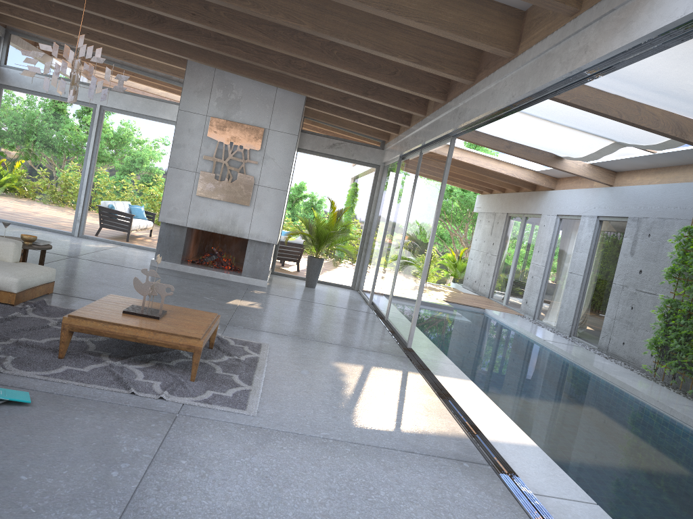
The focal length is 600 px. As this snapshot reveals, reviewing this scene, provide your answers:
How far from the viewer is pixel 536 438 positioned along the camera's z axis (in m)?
5.19

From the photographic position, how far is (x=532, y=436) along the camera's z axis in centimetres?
521

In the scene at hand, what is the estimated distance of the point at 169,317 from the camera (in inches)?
199

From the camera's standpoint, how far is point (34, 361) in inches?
170

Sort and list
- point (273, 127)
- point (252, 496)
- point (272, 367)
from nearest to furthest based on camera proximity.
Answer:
point (252, 496) < point (272, 367) < point (273, 127)

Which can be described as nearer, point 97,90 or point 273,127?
point 97,90

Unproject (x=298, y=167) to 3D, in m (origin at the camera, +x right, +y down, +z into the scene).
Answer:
(-0.99, -1.92, 12.45)

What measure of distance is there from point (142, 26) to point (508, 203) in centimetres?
1151

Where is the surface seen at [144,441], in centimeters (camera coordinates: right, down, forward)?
(-115, 104, 342)

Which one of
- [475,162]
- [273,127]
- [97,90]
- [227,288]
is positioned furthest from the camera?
[475,162]

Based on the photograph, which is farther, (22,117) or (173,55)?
(22,117)

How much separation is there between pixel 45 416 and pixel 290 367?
2.45 meters

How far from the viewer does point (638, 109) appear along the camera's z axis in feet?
23.8

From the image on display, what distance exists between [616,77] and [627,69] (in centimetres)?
40

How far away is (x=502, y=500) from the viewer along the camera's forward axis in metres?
3.62

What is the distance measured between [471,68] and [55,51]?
13.0 ft

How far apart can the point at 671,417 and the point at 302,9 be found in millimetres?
6198

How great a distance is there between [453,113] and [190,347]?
14.0 feet

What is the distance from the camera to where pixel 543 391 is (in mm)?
7054

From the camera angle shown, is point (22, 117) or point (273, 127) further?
point (22, 117)

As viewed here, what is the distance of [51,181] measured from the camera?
1204 centimetres

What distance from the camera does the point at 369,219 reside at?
41.4 ft

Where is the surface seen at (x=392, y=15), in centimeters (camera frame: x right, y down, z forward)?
(39, -206, 507)
